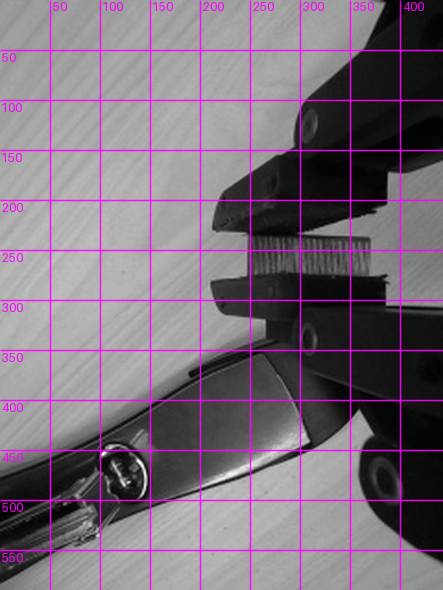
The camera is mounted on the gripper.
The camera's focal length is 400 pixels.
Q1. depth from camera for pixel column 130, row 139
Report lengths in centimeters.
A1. 18

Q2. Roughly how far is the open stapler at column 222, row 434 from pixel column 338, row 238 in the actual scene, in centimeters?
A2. 10

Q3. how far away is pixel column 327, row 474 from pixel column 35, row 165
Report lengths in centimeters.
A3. 20

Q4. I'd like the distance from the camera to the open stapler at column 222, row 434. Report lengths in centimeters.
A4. 17

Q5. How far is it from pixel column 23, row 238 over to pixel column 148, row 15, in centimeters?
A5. 12

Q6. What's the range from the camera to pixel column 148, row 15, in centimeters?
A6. 18

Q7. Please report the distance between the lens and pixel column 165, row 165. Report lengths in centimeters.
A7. 18

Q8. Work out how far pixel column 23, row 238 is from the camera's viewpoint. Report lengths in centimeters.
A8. 20

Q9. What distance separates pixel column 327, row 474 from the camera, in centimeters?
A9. 18

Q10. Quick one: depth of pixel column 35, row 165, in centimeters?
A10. 19

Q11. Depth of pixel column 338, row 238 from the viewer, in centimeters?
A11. 10

